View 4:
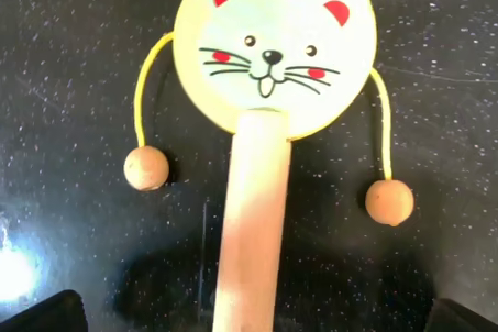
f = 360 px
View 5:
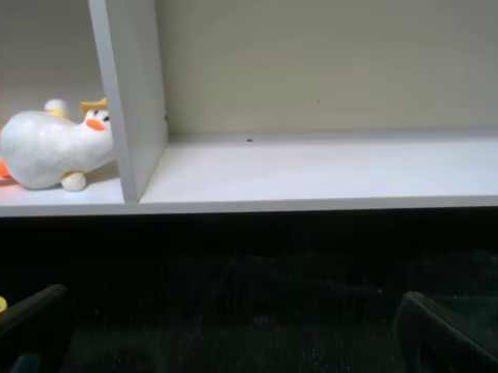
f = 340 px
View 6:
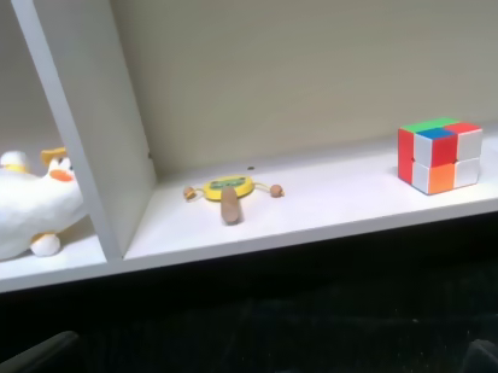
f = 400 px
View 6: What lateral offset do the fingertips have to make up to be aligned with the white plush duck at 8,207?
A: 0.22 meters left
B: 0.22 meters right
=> A
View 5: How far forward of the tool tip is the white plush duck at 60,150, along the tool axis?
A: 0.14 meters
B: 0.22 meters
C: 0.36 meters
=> B
